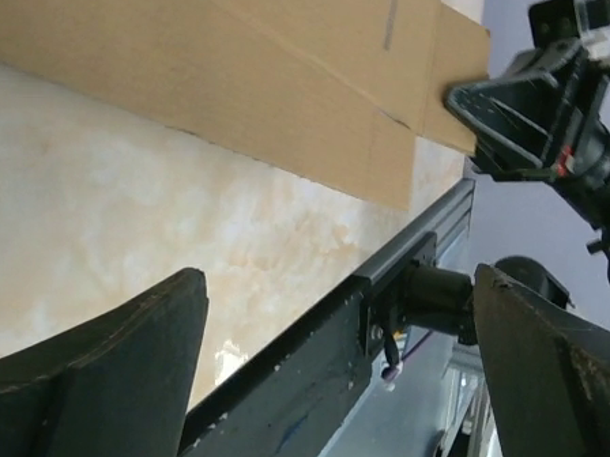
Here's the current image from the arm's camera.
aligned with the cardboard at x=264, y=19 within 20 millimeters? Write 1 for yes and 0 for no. 0
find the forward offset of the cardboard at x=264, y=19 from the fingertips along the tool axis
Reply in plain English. 102 millimeters in the pointing direction.
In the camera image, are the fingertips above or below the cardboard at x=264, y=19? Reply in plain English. The fingertips appear below the cardboard at x=264, y=19 in the camera image.
